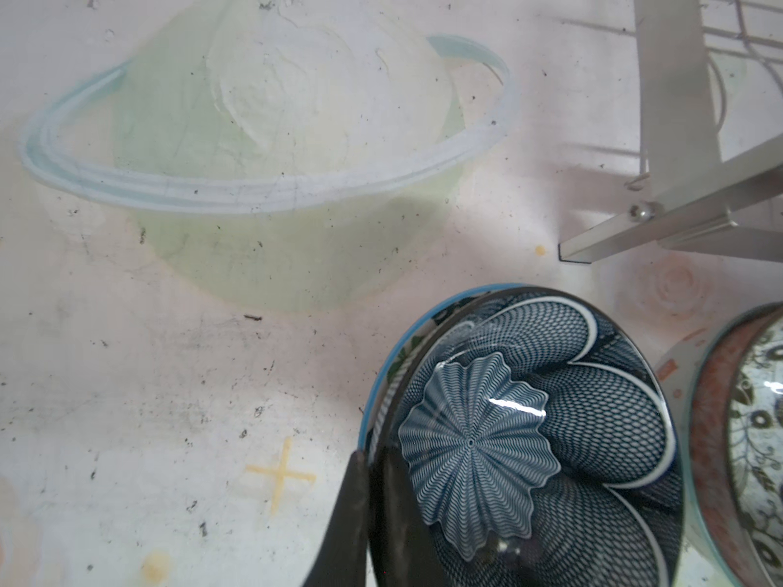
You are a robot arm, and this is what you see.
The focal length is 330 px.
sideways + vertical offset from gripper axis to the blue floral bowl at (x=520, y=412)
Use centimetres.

Right by 6.4 centimetres; down by 2.3 centimetres

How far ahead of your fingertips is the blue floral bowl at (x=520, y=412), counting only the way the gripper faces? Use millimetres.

Approximately 42 millimetres

